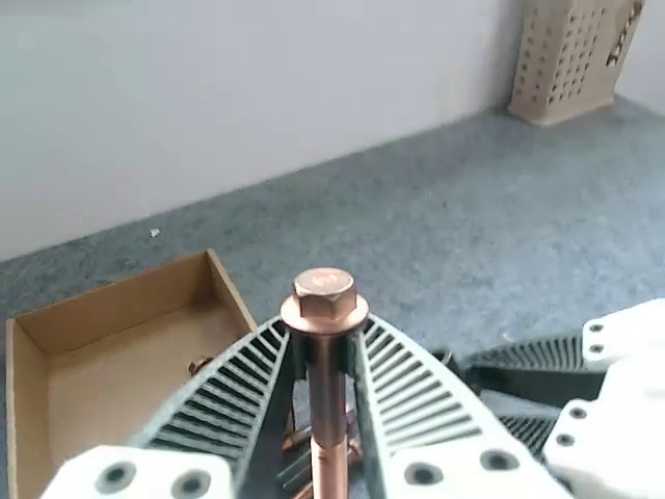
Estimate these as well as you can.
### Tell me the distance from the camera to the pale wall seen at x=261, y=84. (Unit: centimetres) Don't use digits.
forty-seven centimetres

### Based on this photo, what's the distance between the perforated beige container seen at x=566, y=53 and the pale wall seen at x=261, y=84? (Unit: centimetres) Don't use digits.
thirty-six centimetres

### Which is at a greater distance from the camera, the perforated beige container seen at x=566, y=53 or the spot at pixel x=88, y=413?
the perforated beige container seen at x=566, y=53

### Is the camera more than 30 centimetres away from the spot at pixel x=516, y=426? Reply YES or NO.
NO

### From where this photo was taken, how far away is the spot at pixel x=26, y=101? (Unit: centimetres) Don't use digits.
thirty-nine centimetres

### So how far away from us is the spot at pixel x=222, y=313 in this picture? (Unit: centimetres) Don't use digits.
thirty-nine centimetres

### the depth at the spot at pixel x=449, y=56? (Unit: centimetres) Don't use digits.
fifty-seven centimetres

